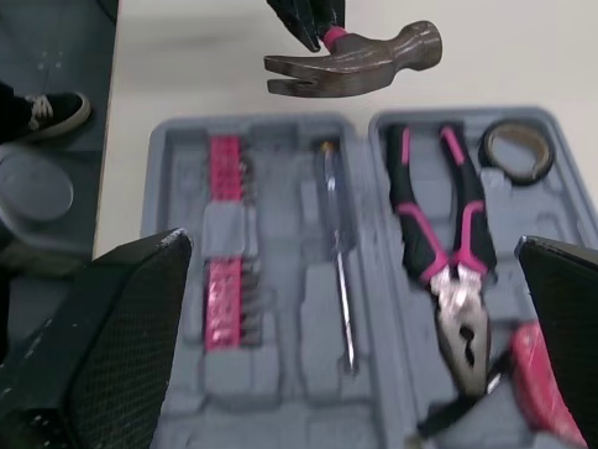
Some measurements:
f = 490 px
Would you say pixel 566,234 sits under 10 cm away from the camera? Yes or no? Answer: No.
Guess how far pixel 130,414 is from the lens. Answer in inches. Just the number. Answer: 3
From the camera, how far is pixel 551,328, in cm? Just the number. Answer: 9
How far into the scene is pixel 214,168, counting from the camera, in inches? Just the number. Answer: 11
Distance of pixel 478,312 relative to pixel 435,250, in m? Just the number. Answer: 0.04
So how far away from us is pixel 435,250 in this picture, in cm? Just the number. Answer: 25
